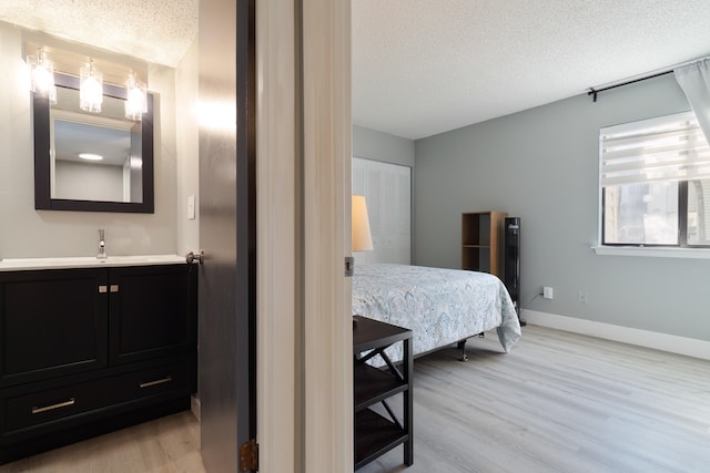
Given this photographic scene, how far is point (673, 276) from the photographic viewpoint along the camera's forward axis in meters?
2.84

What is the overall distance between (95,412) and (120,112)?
1774 mm

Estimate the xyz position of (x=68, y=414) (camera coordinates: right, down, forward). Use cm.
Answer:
(-138, 86, 153)

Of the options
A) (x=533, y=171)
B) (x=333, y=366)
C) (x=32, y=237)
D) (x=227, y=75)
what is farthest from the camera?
(x=533, y=171)

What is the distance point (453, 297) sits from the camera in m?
2.33

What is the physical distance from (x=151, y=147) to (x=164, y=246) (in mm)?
678

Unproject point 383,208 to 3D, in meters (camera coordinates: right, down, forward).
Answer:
(0.42, -0.41, 4.68)

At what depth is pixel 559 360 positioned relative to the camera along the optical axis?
2625 millimetres

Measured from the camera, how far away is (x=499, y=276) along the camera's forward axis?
399cm

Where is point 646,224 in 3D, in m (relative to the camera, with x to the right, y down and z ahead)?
(2.86, -0.12, 3.12)

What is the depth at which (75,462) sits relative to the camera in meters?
1.44

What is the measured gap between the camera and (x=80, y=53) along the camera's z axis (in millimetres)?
1940

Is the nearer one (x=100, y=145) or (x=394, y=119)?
(x=100, y=145)

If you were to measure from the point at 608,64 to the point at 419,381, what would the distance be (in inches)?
122

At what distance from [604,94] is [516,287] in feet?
7.21

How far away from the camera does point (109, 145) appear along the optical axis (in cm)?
204

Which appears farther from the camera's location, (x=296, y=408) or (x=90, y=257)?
(x=90, y=257)

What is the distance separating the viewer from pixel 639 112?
3.03m

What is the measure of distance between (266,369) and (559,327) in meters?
3.72

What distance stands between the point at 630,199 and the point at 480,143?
176 centimetres

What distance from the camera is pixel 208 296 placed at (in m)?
1.29

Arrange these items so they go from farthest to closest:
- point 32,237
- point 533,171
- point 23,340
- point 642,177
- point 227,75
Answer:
point 533,171, point 642,177, point 32,237, point 23,340, point 227,75
